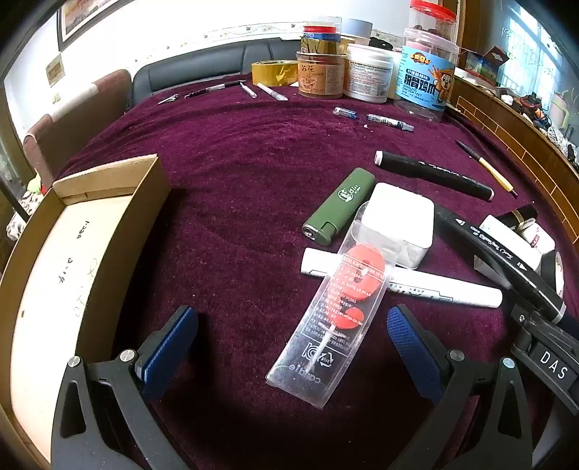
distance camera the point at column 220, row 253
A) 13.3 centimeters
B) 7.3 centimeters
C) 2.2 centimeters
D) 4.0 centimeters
A) 13.3 centimeters
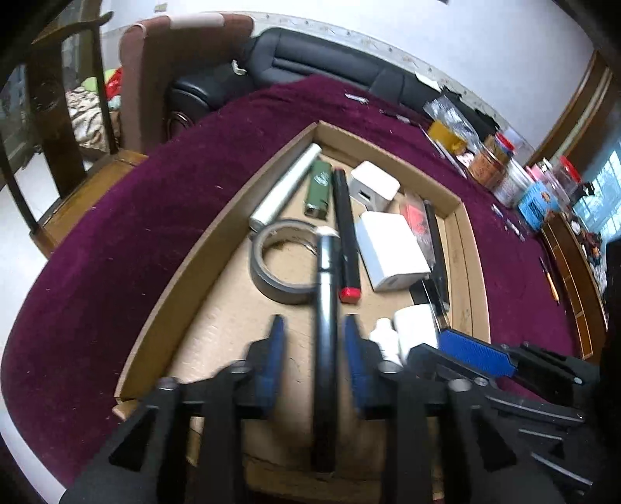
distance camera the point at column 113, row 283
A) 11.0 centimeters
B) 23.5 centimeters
A) 11.0 centimeters
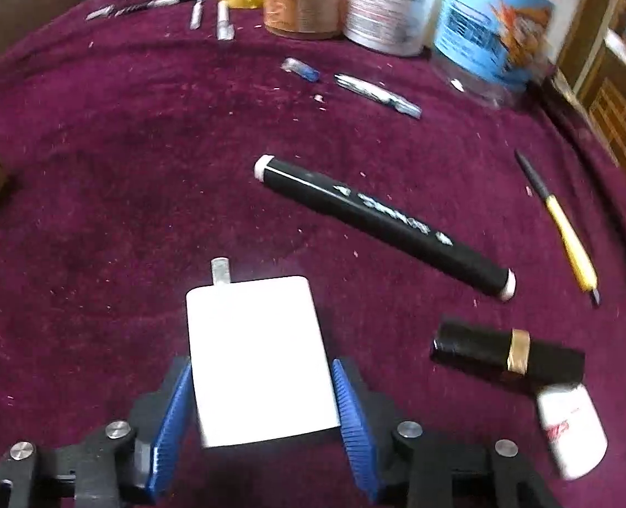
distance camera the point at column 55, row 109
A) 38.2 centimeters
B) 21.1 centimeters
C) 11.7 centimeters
B) 21.1 centimeters
